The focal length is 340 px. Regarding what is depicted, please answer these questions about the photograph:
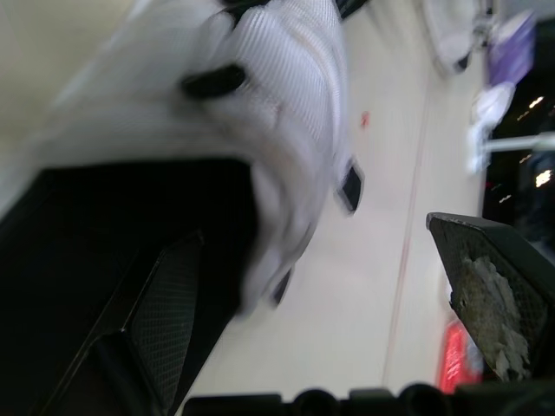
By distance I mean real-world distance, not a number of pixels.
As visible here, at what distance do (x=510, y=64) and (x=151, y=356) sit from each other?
2.085 ft

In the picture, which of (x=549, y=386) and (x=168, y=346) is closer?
(x=549, y=386)

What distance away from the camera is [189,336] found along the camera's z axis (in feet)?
0.286

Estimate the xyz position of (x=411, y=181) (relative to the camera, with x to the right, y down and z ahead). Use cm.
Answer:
(12.4, -2.7, 30.8)

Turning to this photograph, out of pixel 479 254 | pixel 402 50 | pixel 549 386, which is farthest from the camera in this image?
pixel 402 50

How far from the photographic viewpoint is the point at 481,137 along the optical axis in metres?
0.461

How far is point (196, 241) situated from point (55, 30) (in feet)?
0.258

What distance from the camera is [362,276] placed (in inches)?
9.71

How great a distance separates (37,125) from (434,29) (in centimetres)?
34.8

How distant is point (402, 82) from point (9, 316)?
28.9 centimetres

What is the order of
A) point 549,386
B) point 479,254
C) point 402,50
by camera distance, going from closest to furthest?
point 549,386
point 479,254
point 402,50

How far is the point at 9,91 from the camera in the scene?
9.4cm

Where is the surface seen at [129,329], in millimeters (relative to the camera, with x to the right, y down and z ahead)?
(-27, 22, 61)

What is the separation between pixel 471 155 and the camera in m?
0.473

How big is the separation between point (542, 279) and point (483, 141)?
0.492 m

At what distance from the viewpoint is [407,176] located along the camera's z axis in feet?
0.976

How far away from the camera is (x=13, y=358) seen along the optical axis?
0.286 feet

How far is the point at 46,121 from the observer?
9.9cm

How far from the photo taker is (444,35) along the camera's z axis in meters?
0.328

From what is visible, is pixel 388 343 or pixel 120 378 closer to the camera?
pixel 120 378

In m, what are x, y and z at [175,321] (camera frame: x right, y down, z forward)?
(-0.024, 0.027, 0.080)

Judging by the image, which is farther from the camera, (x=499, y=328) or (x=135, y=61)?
(x=135, y=61)

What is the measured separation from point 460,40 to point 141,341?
15.27 inches
